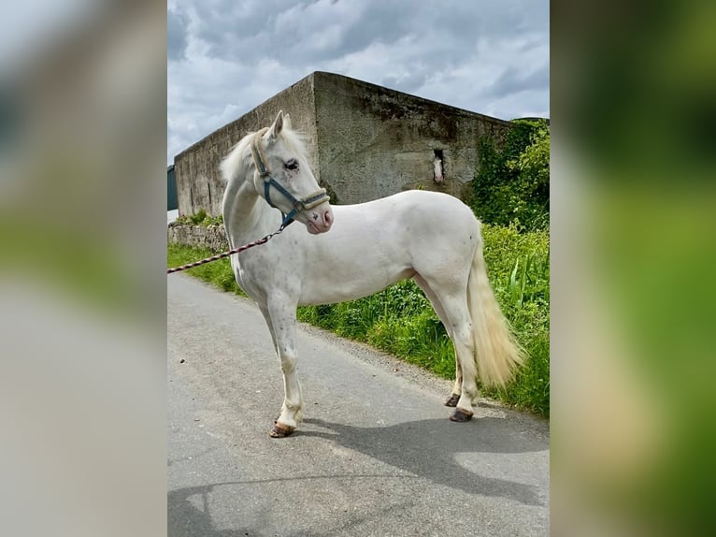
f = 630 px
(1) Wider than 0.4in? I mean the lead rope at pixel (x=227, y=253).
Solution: Yes
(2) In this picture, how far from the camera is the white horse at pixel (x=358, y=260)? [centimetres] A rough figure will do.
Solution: 400cm
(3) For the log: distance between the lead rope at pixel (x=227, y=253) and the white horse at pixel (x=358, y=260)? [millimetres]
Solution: 929mm
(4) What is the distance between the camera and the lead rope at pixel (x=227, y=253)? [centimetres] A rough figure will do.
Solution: 340cm
